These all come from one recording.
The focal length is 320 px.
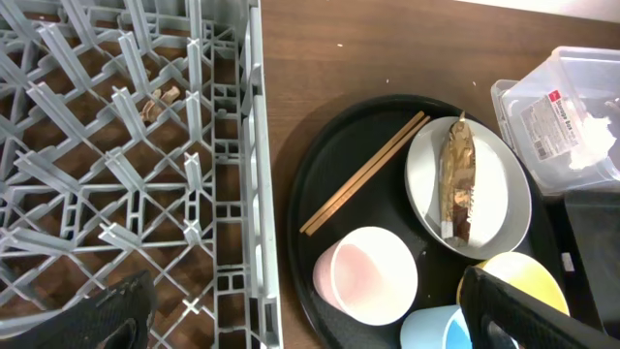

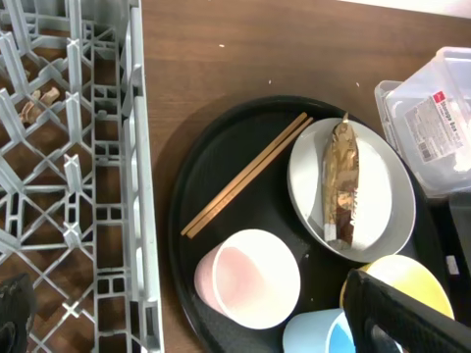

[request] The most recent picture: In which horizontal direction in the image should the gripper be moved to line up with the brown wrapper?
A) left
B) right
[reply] B) right
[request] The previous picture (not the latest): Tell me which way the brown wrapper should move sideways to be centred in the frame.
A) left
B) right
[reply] A) left
